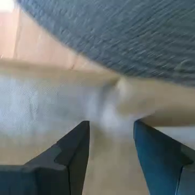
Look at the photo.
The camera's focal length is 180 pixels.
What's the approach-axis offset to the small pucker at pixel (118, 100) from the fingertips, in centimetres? 1.5 cm in the pointing direction.
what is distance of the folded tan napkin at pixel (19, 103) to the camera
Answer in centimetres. Somewhere near 13.4 cm.
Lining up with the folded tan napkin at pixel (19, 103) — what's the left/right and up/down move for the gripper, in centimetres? The move is 6.9 cm left and 0.7 cm up.
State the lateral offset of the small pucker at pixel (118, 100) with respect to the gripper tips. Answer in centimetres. 0.6 cm right to line up with the small pucker at pixel (118, 100).
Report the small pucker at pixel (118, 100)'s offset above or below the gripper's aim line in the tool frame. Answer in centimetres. Moving 1.4 cm up aligns it.
